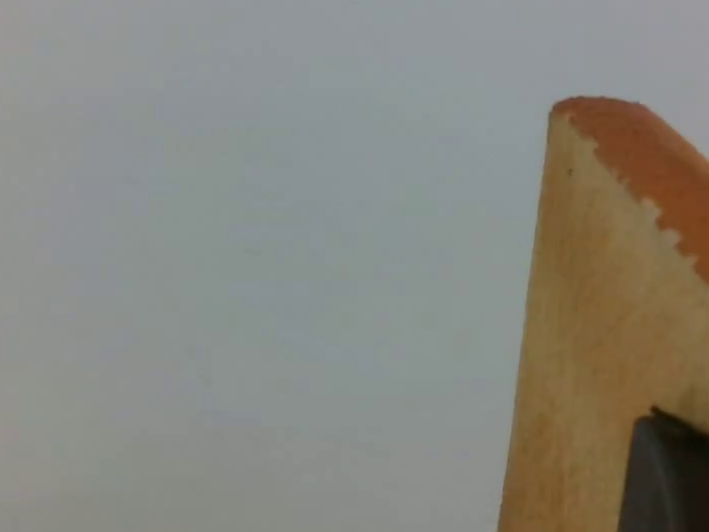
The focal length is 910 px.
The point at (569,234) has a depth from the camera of 147 mm.
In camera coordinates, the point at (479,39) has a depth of 482 mm.
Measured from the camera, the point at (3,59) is 395 mm away.
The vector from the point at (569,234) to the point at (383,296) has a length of 391 mm.
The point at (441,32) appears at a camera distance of 471 mm.
